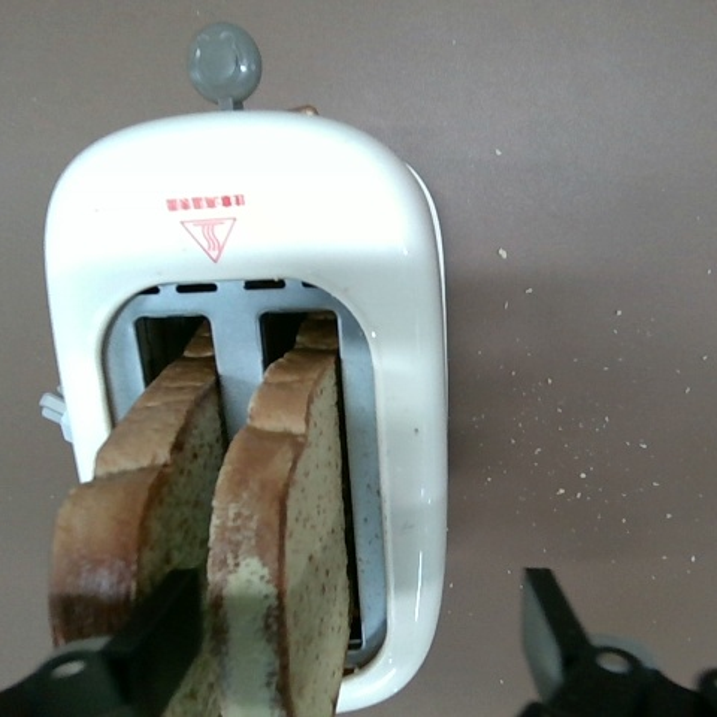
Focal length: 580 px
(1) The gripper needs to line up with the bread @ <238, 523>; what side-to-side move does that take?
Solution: Just about 2.5 cm left.
